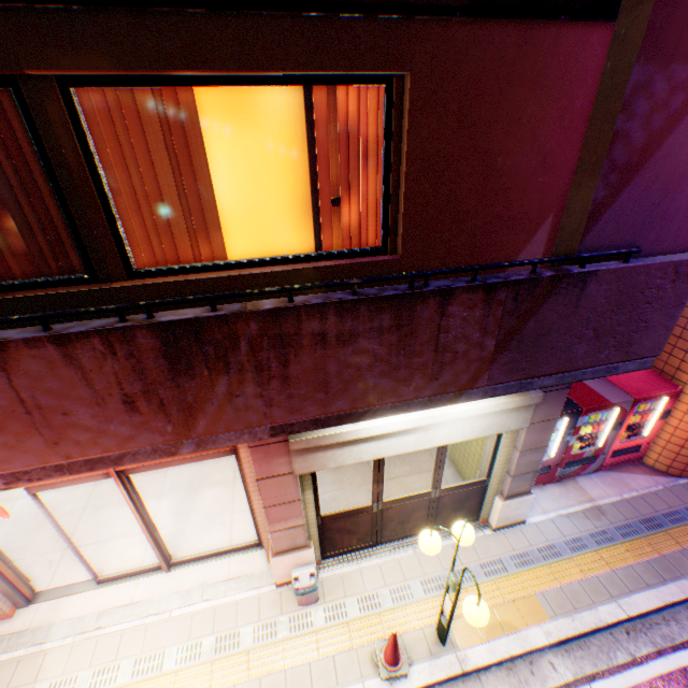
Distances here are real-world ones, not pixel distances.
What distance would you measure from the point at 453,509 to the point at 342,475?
245 centimetres

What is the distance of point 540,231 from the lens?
407 centimetres

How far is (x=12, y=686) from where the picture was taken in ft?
15.7

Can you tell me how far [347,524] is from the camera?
5.73m

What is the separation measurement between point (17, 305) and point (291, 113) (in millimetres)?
3224

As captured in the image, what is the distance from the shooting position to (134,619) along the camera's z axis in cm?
542

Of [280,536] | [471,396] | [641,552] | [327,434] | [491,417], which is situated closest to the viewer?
[471,396]

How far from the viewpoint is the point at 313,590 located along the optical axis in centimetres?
535

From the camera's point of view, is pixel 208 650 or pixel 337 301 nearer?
pixel 337 301

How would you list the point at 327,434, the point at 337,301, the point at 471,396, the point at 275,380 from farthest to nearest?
the point at 327,434
the point at 471,396
the point at 275,380
the point at 337,301

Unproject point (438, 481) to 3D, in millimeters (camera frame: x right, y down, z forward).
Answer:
(1555, 2266, 5688)

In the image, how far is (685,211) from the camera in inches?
114

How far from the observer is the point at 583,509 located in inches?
267

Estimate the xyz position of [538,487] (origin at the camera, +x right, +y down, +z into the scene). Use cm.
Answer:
(407, 301, 722)

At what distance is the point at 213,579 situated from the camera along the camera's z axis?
588cm

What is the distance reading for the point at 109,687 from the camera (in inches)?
187

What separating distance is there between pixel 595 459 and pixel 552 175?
246 inches

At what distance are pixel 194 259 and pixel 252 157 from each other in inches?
48.6

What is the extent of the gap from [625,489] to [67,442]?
9373mm

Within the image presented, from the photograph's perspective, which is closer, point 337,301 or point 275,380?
point 337,301

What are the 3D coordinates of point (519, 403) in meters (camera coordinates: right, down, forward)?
(2.41, 0.82, 4.73)

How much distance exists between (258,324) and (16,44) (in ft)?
8.50

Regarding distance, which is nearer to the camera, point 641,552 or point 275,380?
point 275,380
